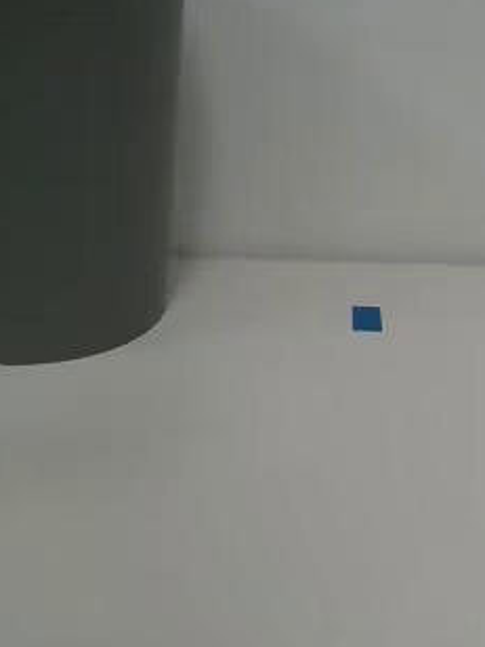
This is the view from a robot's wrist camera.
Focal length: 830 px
Pixel <64, 444> is at a depth of 0.42 metres.
Between pixel <255, 410> and pixel <349, 236>, the one that comes first in depth is pixel <255, 410>.
Along the camera's viewing axis, pixel <89, 274> is 0.48 metres out.
Measured from the camera, pixel <141, 143> is 0.46 metres away.
Pixel <129, 522> has a depth from the camera of 0.37 metres.
